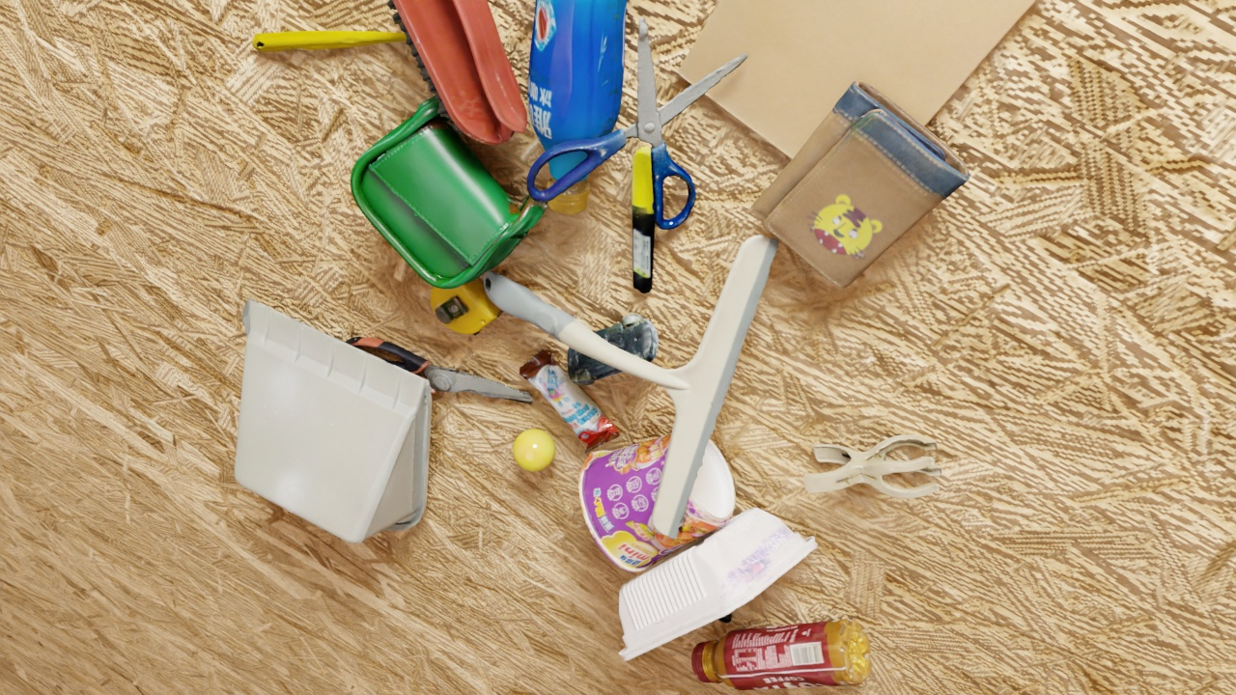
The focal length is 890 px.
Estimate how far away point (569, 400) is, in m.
0.779
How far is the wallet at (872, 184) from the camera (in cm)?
56.4
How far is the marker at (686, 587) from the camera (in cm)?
88.6
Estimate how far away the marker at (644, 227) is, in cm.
66.5
